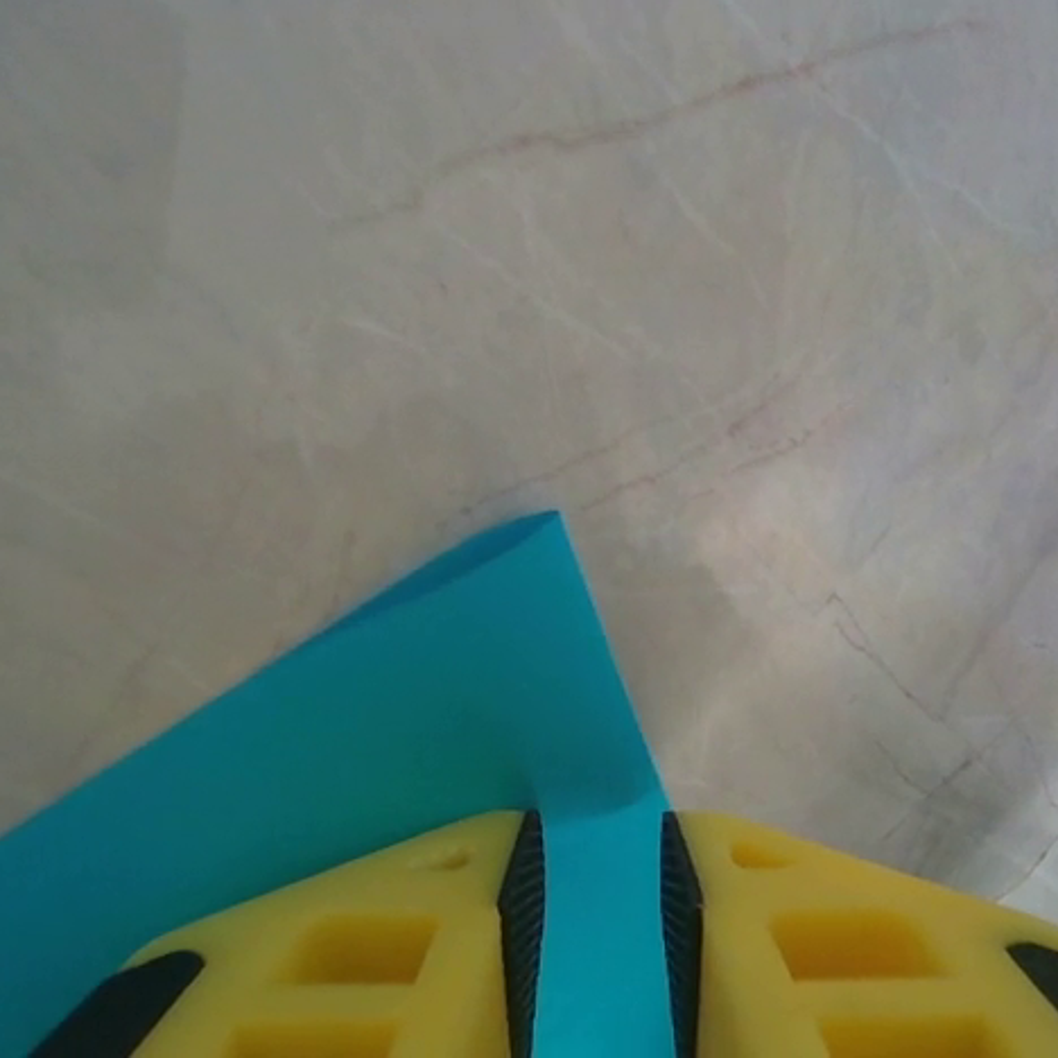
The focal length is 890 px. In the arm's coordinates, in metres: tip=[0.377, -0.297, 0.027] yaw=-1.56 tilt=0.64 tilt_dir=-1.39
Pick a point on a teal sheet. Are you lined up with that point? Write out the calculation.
Teal sheet: at (466, 695)
Where the gripper would land if lowered vertically: (574, 829)
Error right in the picture ≈ -0.012 m
Error up in the picture ≈ 0.021 m
Picture right, in the arm's axes = (cos(yaw), sin(yaw)) = (cos(-1.56), sin(-1.56)) = (0.011, -1.000)
Picture up, in the arm's axes = (-sin(yaw), cos(yaw)) = (1.000, 0.011)
Move = error right · picture right + error up · picture up = -0.012 · (0.011, -1.000) + 0.021 · (1.000, 0.011) = (0.021, 0.012) m
Goal = tip + move = (0.377, -0.297) + (0.021, 0.012) = (0.398, -0.285) m
Length of the move = √(0.021² + 0.012²) = 0.024 m
Lined up (within 0.02 m)? 0.024 ≥ 0.02, so no
